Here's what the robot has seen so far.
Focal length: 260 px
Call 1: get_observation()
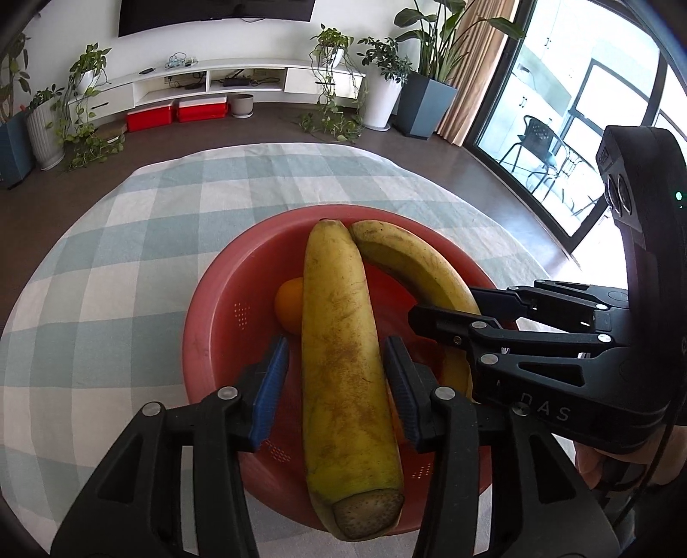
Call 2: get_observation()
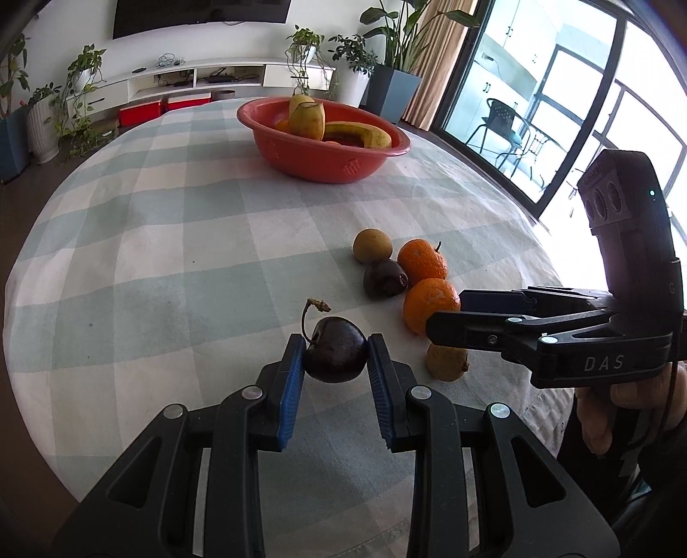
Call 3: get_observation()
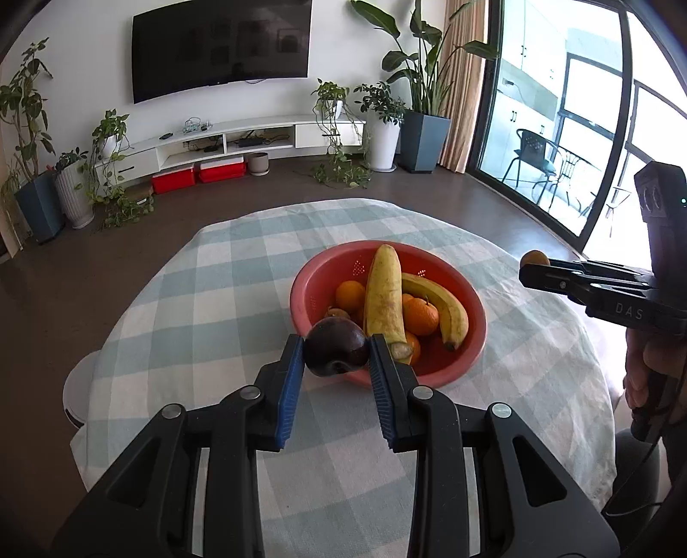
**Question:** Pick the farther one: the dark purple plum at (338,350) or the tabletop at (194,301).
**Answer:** the tabletop

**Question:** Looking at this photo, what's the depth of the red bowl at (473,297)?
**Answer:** 259 millimeters

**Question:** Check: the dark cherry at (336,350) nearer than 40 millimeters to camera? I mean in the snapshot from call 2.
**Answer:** no

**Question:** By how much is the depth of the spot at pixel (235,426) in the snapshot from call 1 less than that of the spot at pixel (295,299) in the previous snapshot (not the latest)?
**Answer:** 102 millimeters

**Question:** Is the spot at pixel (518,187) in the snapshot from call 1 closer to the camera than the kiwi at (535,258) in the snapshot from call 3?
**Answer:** no

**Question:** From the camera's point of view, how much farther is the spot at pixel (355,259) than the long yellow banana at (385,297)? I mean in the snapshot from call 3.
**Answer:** 72 millimeters

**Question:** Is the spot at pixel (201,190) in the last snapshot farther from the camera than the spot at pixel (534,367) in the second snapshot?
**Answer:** yes

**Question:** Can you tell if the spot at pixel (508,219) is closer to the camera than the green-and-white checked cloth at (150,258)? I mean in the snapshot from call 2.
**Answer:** no

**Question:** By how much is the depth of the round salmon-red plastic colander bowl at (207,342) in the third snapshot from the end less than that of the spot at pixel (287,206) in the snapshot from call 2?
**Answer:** 122 millimeters

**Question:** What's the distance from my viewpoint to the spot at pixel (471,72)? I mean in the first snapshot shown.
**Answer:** 1560 millimeters

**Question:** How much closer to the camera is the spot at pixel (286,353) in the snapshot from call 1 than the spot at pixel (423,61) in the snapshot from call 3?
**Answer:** 1519 millimeters

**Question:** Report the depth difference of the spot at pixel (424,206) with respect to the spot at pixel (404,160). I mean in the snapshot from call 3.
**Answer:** -500 millimeters

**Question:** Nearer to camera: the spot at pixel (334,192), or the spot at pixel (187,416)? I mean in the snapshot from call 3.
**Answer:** the spot at pixel (187,416)

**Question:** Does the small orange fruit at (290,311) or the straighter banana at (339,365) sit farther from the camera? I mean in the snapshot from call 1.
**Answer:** the small orange fruit

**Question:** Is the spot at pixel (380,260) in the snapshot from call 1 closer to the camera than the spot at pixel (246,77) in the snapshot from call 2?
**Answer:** yes

